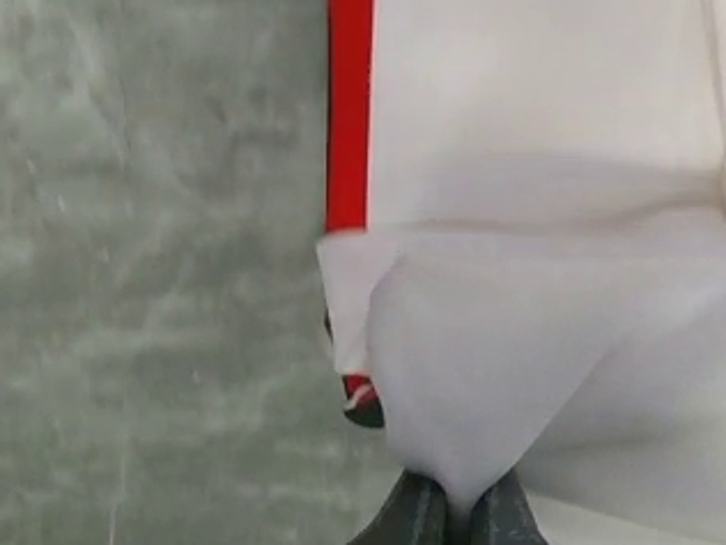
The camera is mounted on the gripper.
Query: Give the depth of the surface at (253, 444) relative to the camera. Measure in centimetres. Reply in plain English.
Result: Seen from the camera, the surface at (253, 444) lies at a depth of 28.1 cm.
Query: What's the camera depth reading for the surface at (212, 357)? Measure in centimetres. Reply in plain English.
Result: The depth at the surface at (212, 357) is 26.3 cm.
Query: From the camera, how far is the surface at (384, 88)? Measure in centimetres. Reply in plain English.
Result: The estimated depth of the surface at (384, 88) from the camera is 23.3 cm.
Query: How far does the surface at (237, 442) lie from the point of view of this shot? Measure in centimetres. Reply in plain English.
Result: Looking through the camera, the surface at (237, 442) is about 27.9 cm away.
